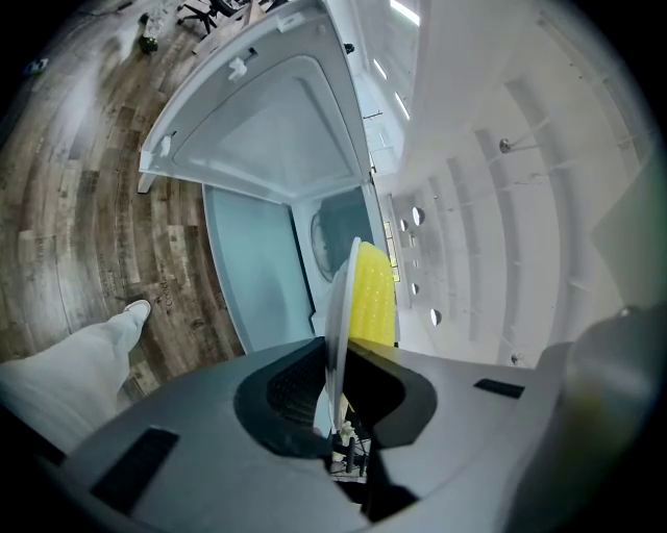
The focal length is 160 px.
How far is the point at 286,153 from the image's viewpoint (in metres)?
0.207

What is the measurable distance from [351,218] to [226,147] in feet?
1.198

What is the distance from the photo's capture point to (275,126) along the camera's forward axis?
142 millimetres

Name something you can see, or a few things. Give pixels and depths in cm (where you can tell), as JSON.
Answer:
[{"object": "plate", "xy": [339, 334]}, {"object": "door", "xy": [276, 126], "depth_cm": 14.3}, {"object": "turntable", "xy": [336, 230]}, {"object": "corn", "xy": [372, 297]}]

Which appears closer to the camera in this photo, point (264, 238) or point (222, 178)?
point (222, 178)

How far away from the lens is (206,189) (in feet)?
0.721

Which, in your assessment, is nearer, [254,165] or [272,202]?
[254,165]

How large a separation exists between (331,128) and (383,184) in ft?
19.253

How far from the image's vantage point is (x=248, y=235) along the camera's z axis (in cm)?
29.3

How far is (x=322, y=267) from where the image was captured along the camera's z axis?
19.68 inches

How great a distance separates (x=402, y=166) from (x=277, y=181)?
5.190 meters

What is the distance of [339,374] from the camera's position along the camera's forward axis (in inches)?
3.36

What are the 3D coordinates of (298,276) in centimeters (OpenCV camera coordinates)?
(-9.8, 3.4, 44.7)

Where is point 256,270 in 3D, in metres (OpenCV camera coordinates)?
(-0.153, 0.011, 0.301)

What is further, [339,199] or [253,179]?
[339,199]

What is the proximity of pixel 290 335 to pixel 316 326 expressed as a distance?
98 millimetres

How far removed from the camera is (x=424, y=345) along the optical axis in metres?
4.986

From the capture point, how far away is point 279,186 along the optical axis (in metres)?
0.320
